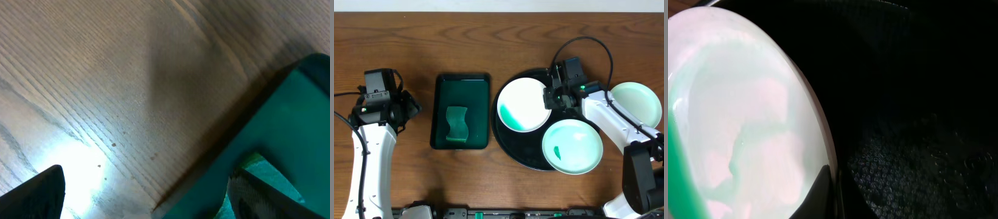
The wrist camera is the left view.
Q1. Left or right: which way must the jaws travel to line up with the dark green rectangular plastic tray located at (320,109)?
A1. Right

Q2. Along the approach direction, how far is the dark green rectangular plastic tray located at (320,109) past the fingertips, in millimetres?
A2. 150 mm

